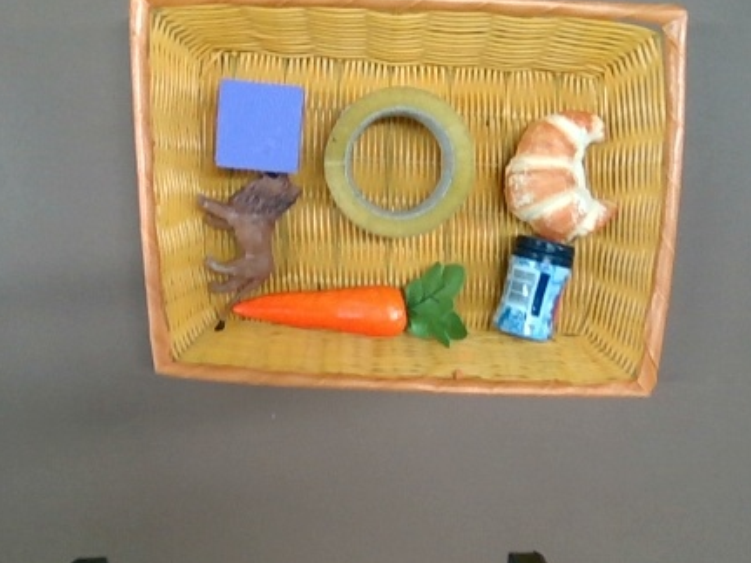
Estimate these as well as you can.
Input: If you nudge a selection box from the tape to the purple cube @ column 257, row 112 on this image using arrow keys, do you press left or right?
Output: left
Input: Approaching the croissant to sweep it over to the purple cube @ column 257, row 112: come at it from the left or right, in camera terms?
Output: right
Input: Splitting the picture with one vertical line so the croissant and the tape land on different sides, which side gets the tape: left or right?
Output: left
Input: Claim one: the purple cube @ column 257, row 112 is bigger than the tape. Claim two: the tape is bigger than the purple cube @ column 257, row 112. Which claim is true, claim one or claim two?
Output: claim two
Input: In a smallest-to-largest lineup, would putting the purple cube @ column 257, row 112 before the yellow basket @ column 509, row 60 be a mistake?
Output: no
